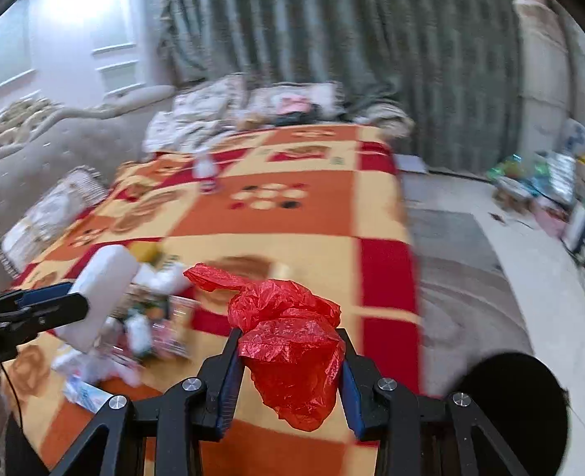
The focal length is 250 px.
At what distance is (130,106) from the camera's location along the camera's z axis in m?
1.425

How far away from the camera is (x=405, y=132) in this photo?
3.643 ft

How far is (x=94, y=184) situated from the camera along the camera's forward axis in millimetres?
973

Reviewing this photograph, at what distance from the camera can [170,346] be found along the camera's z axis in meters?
0.224

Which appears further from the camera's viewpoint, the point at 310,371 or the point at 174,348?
the point at 174,348

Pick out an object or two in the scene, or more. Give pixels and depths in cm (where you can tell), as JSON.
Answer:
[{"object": "round black bin", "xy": [515, 416]}, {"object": "crumpled red plastic bag", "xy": [288, 338], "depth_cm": 9.5}]

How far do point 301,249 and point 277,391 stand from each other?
10.29 inches

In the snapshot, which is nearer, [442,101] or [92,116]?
[92,116]

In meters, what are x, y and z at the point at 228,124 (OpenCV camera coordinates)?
(-0.446, -0.825, 1.660)

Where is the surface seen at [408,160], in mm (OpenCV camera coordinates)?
(716, -501, 1426)

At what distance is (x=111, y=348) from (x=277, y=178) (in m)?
0.467

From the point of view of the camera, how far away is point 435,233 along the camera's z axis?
1.106 m

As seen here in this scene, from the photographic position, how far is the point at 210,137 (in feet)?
5.204

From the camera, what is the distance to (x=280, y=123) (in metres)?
1.324

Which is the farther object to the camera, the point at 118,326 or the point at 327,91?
the point at 327,91

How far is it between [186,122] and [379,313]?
1.872 m

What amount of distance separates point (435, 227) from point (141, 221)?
1241 mm

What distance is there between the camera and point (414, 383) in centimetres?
18.0
